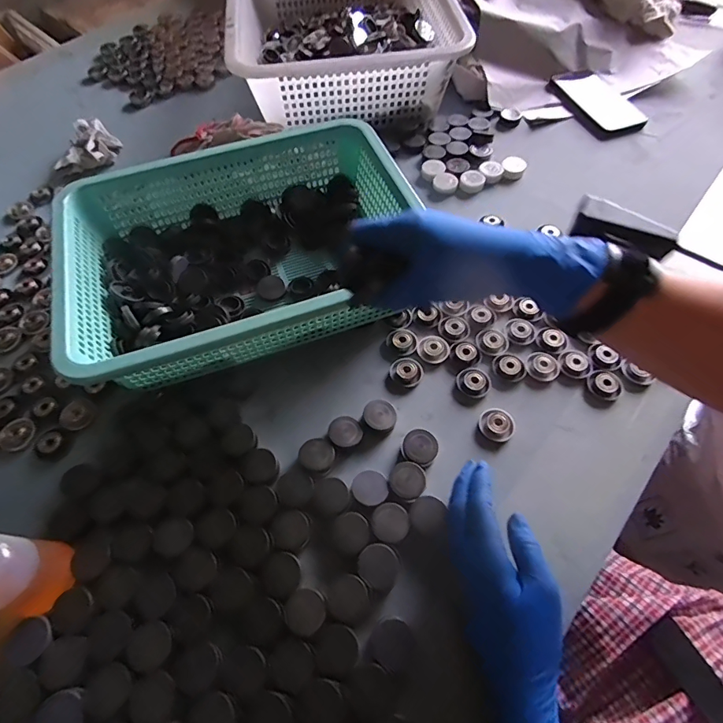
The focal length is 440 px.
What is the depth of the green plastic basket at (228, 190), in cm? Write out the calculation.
Endpoints: (51, 300), (421, 207)
Physical size ≈ 42.5 cm
Size in pixels = √((421 − 51)² + (300 − 207)²) = 382 px
Distance = focal length × physical size / size in pixels = 440 × 42.5 / 382 = 49.0 cm
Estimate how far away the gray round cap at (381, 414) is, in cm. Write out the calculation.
Endpoints: (361, 416), (397, 416)
Physical size ≈ 3.4 cm
Size in pixels = 397 − 361 = 36 px
Distance = focal length × physical size / size in pixels = 440 × 3.4 / 36 = 41.6 cm
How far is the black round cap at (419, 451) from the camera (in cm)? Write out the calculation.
Endpoints: (403, 439), (437, 454)
Physical size ≈ 3.6 cm
Size in pixels = √((437 − 403)² + (454 − 439)²) = 37 px
Distance = focal length × physical size / size in pixels = 440 × 3.6 / 37 = 42.8 cm
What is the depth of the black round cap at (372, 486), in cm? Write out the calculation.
Endpoints: (350, 488), (388, 489)
Physical size ≈ 3.4 cm
Size in pixels = √((388 − 350)² + (489 − 488)²) = 38 px
Distance = focal length × physical size / size in pixels = 440 × 3.4 / 38 = 39.4 cm
